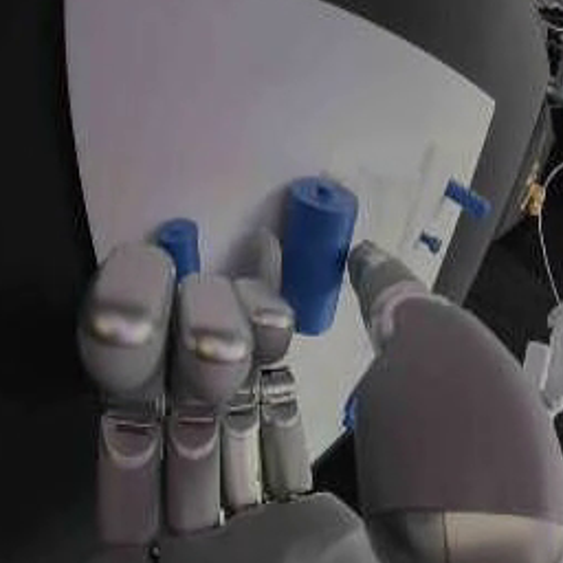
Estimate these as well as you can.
Quick one: the point at (390, 51) or the point at (403, 249), which is farther out from the camera? Answer: Checking the point at (403, 249) against the point at (390, 51), the farther from the camera turns out to be the point at (403, 249).
in the picture how much farther away the point at (429, 119) is than the point at (295, 93) Answer: The point at (429, 119) is more remote from the camera than the point at (295, 93) by 70 mm.
How far off is the point at (489, 306) from whoever took this picture? Answer: The point at (489, 306) is at a depth of 1514 mm.
What distance is the point at (291, 141) from the camera at? Answer: The distance from the camera to the point at (291, 141) is 128 mm.
Under 80 mm from the camera, the point at (346, 179)? Answer: No.
